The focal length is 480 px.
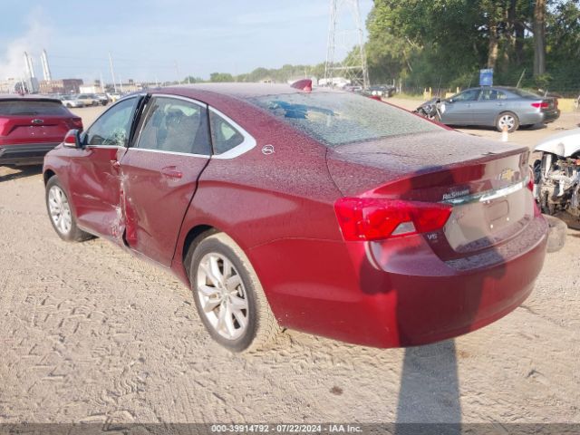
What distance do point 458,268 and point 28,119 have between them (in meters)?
8.69

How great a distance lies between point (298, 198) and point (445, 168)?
2.33 feet

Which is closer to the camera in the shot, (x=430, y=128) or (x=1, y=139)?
(x=430, y=128)

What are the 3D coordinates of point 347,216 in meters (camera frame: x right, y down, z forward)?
(0.26, -0.01, 2.17)

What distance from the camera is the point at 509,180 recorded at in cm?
261

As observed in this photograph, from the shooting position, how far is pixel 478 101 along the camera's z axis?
15.0 meters

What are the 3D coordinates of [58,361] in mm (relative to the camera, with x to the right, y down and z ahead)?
(-1433, 889, 2969)

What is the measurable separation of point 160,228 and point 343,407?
5.59 feet

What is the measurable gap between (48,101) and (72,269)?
19.8ft

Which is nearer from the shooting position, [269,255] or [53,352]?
[269,255]

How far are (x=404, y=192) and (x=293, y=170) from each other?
0.61 m

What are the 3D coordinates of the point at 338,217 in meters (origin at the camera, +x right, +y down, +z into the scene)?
(0.22, 0.00, 2.20)

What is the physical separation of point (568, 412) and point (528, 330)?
0.81 metres

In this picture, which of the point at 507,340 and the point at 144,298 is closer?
the point at 507,340

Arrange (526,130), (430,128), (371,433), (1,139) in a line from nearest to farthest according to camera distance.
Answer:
(371,433) → (430,128) → (1,139) → (526,130)

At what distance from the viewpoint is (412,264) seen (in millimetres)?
2150

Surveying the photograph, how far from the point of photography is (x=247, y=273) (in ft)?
8.77

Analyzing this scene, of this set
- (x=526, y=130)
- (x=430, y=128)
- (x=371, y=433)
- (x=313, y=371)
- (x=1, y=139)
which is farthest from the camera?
(x=526, y=130)

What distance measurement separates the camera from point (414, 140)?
9.44ft

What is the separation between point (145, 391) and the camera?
2660 millimetres

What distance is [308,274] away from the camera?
2367mm

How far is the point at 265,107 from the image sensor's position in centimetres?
299

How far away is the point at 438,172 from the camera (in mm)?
2219
